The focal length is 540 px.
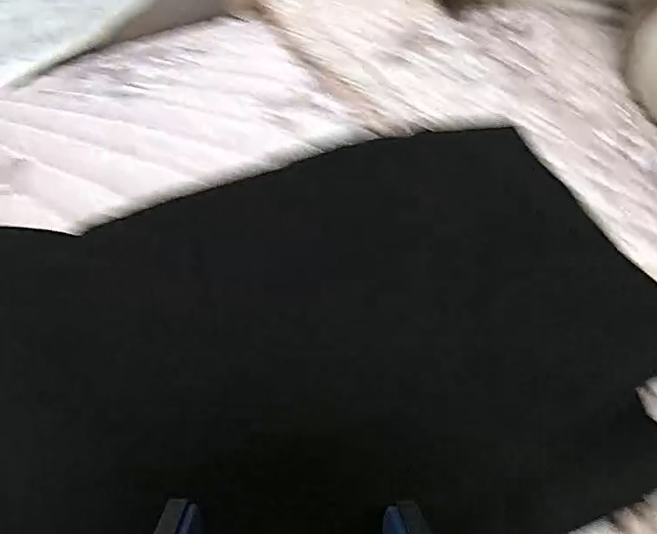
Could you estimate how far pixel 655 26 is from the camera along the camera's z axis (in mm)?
377

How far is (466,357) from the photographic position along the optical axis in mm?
161

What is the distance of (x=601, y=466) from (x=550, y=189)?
11.5cm

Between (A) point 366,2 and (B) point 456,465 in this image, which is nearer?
(B) point 456,465

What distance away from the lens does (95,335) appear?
0.605ft

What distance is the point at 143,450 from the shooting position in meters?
0.15

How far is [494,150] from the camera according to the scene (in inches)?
9.00

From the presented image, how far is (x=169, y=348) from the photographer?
17.7 cm

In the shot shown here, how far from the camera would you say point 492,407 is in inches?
5.86

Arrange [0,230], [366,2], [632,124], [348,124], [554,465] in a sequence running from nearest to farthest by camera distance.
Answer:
[554,465] < [0,230] < [348,124] < [632,124] < [366,2]

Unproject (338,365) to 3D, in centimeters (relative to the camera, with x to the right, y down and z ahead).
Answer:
(0.3, 3.0, 16.4)

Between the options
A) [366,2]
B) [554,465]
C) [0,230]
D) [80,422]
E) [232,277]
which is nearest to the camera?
[554,465]

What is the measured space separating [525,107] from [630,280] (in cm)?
18.5

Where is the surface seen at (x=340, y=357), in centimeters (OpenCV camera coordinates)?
(0.4, 2.8, 16.6)

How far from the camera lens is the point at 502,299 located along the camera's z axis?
17.4cm

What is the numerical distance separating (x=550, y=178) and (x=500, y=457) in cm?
12.6

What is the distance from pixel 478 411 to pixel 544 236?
7.7 cm

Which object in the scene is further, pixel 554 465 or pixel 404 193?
pixel 404 193

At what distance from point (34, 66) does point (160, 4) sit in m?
0.15

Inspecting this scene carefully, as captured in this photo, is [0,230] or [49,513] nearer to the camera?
[49,513]

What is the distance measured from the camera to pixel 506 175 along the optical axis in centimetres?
21.7

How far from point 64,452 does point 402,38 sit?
1.273ft

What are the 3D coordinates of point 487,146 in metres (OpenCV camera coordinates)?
(0.070, -0.055, 0.231)
